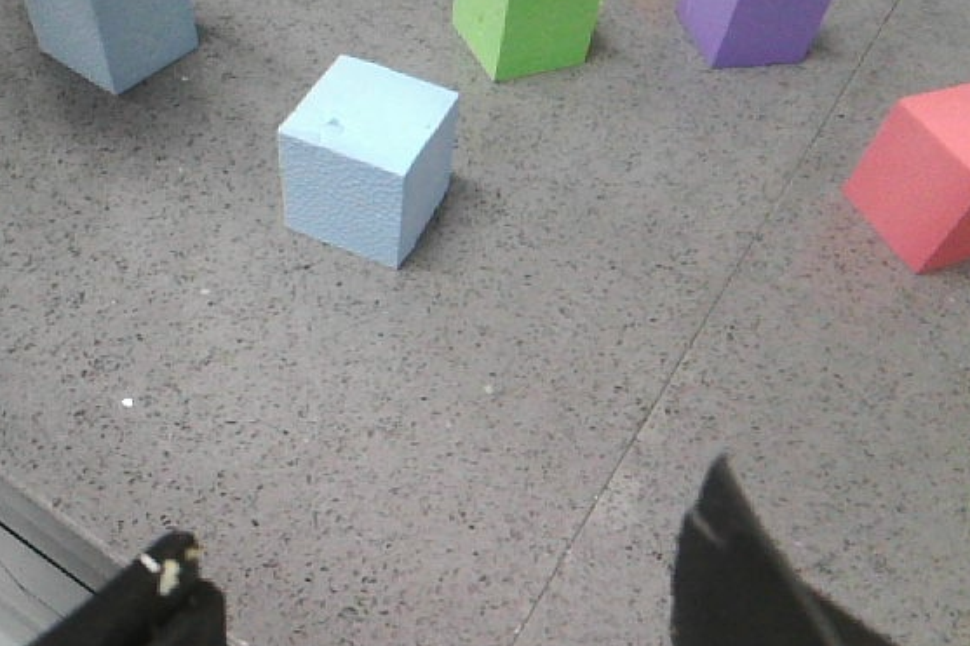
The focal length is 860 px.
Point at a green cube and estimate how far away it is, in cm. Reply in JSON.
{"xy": [525, 7], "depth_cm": 45.6}
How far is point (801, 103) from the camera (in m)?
0.50
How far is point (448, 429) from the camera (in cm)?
35.3
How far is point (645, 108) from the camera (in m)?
0.49
